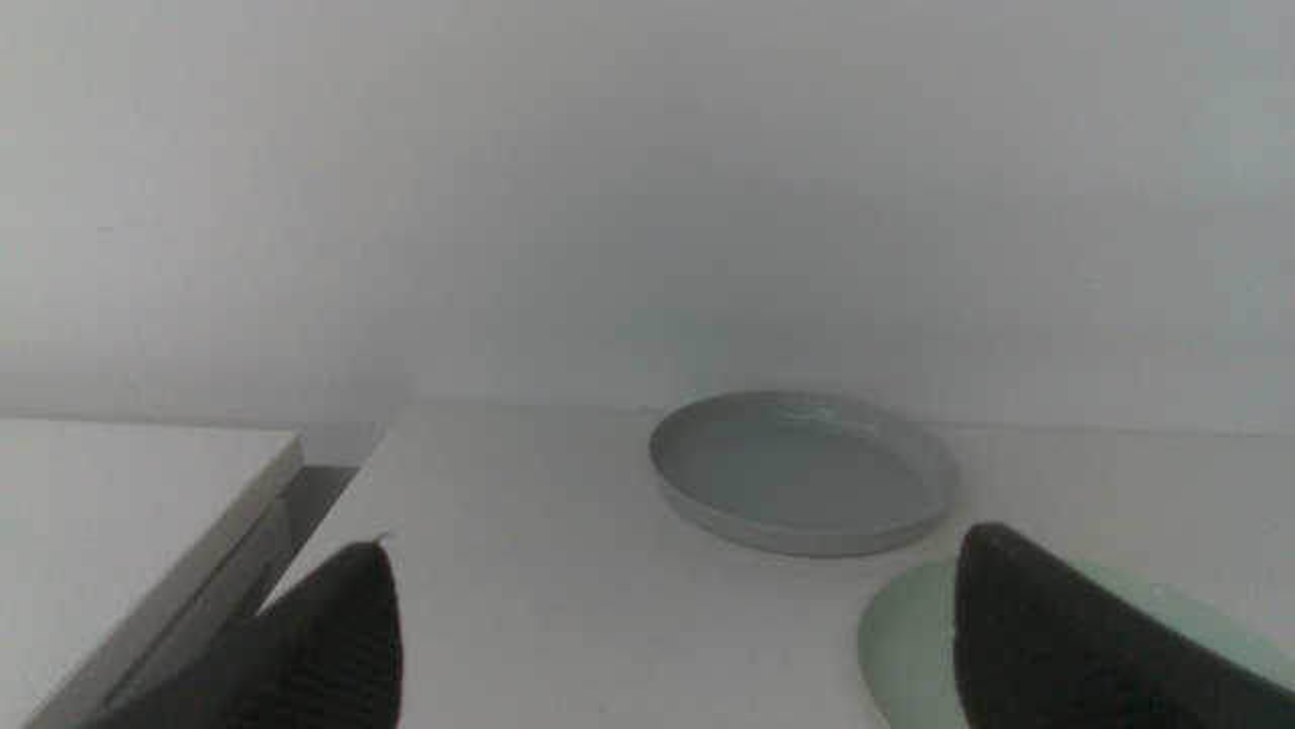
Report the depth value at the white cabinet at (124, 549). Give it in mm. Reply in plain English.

Looks like 485 millimeters.

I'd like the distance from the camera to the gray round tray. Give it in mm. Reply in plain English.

Looks like 586 millimeters.

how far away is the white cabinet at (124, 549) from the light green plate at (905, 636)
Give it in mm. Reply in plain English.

The distance is about 401 millimeters.

